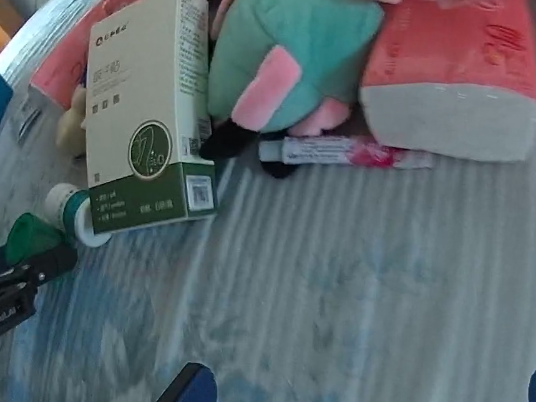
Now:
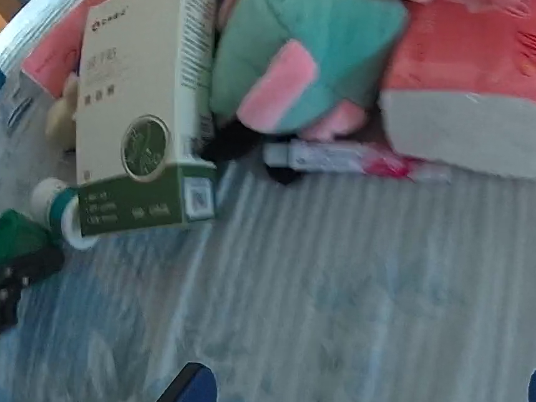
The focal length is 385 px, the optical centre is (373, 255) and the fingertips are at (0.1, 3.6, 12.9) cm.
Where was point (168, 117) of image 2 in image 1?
[169, 121]
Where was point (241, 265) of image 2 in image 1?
[241, 254]
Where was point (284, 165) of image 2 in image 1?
[277, 160]
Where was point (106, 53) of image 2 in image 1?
[110, 65]
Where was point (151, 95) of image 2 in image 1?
[153, 102]
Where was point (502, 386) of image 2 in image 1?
[486, 359]
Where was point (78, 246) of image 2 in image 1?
[90, 244]
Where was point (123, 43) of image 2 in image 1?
[125, 55]
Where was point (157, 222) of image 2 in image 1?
[163, 217]
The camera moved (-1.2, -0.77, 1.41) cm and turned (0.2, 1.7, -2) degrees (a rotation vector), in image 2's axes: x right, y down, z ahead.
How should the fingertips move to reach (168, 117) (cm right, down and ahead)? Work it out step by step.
Same point in image 1: (169, 121)
Lens distortion: too large to triangulate
Depth ~ 15.0 cm
Right of the camera ~ -9.4 cm
Down from the camera ~ -6.3 cm
Offset = (right, down, depth) - fingertips = (-9.4, -6.3, 15.0) - (0.1, 3.6, 12.9) = (-9.5, -9.9, 2.1) cm
Between the fingers? no
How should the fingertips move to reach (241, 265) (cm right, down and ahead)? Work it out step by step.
Same point in image 1: (241, 254)
Lens distortion: small
Corrected for the turn = (241, 254) rotated by (-0.2, -1.7, 2) degrees = (228, 250)
Disparity in y = 250 - 265 = -15 px
Pixels from centre = 250 - 255 = -5 px
Depth = (focal length * move down - pixels from centre * move ahead) / disparity = (385 * (-0.77) - (-5) * 1.41) / (-15) = (-296.45 - (-7.05)) / (-15) = -289.4 / (-15) = 19.3 cm
Right of the camera ~ -6.9 cm
Down from the camera ~ 0.6 cm
Offset = (right, down, depth) - fingertips = (-6.9, 0.6, 19.3) - (0.1, 3.6, 12.9) = (-7.0, -3.0, 6.4) cm
Between the fingers? no
